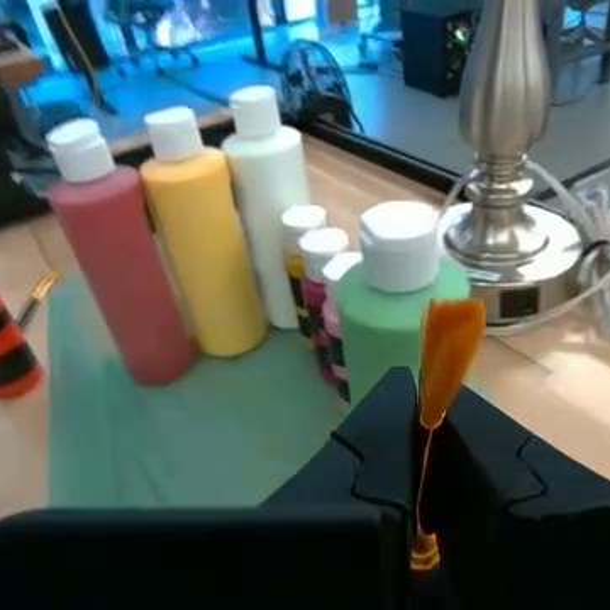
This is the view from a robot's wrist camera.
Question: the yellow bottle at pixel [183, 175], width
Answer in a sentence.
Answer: That'd be about 4.8 centimetres.

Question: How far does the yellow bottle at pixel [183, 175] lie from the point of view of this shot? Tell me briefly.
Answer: 30.6 centimetres.

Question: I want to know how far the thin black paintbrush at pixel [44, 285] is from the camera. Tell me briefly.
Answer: 48.4 centimetres, roughly.

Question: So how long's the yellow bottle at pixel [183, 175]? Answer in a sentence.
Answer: It comes to about 16.2 centimetres.

